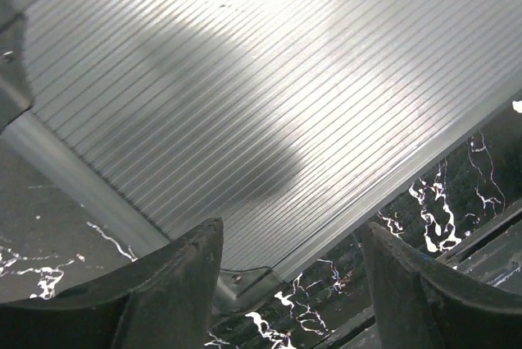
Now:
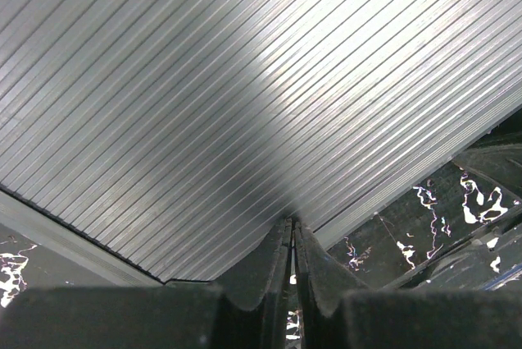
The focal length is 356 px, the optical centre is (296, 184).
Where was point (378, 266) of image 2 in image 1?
[357, 290]
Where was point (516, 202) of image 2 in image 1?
[468, 233]
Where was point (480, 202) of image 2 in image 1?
[438, 233]
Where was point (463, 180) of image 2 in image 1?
[423, 213]
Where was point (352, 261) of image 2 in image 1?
[336, 284]
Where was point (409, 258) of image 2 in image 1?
hidden
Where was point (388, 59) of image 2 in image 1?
[362, 109]
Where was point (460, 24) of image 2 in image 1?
[403, 89]
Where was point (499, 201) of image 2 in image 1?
[453, 232]
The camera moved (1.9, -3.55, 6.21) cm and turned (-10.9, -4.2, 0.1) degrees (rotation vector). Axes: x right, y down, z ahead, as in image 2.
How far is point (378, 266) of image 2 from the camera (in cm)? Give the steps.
In image 1: (357, 290)
Lens distortion: small
With the camera's turn undone = (357, 290) rotated by (10.9, 4.2, -0.1) degrees = (382, 220)
Parallax in y = 220 − 266 = -46 px
Pixels from centre = 220 − 184 = 36 px
Depth = (focal length × move down − pixels from centre × move ahead) / parallax = (356 × (-3.55) − 36 × 6.21) / (-46) = (-1263.8 − 223.56) / (-46) = -1487.36 / (-46) = 32.3 cm
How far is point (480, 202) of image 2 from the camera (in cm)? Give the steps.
In image 1: (438, 233)
Lens distortion: small
With the camera's turn undone = (438, 233) rotated by (10.9, 4.2, -0.1) degrees = (468, 165)
Parallax in y = 165 − 202 = -37 px
Pixels from centre = 165 − 184 = -19 px
Depth = (focal length × move down − pixels from centre × move ahead) / parallax = (356 × (-3.55) − (-19) × 6.21) / (-37) = (-1263.8 − (-117.99)) / (-37) = -1145.81 / (-37) = 31.0 cm
